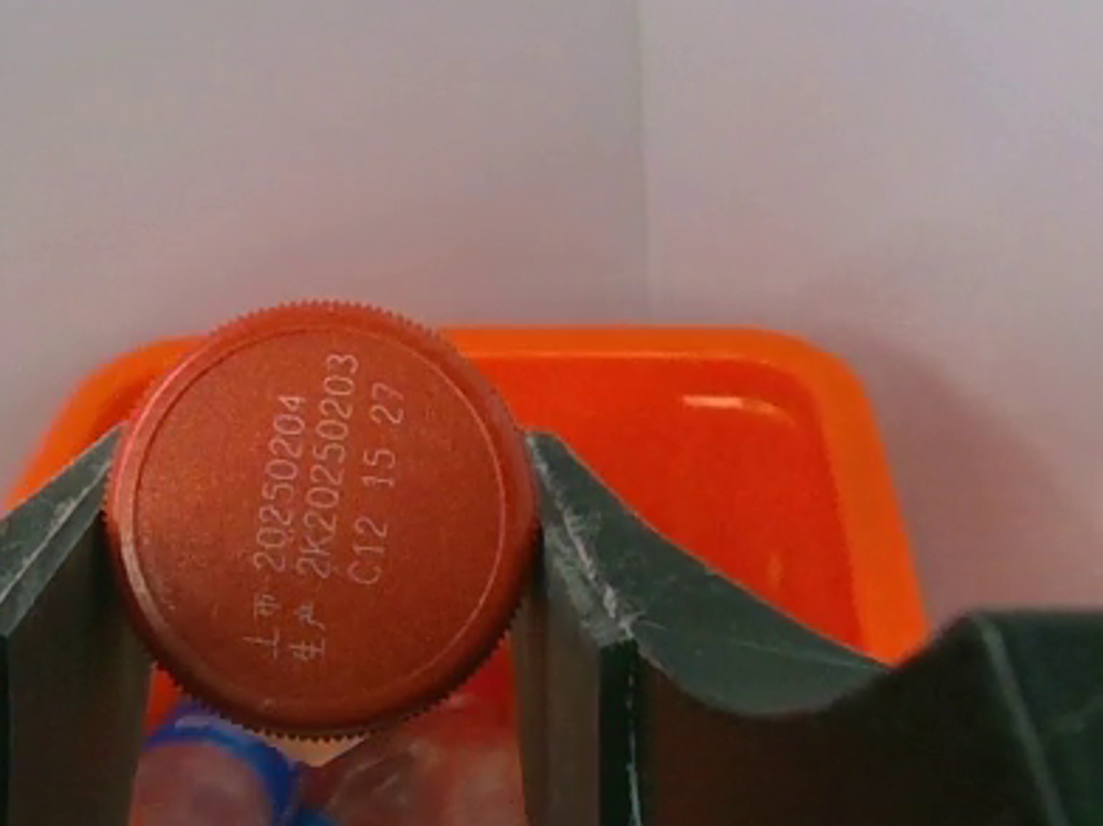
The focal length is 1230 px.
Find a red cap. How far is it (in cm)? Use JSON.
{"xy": [320, 477], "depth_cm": 11.0}
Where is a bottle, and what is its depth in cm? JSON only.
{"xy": [212, 773], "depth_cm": 45.1}
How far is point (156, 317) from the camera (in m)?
0.518
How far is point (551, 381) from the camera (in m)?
0.478
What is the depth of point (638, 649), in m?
0.078
